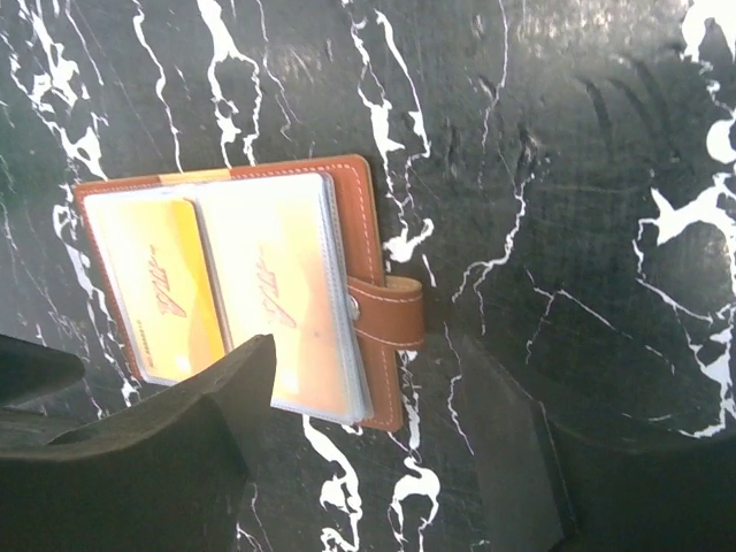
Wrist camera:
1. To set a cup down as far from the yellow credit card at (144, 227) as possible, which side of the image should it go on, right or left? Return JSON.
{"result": "right"}
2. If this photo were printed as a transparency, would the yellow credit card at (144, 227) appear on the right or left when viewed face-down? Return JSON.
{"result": "right"}
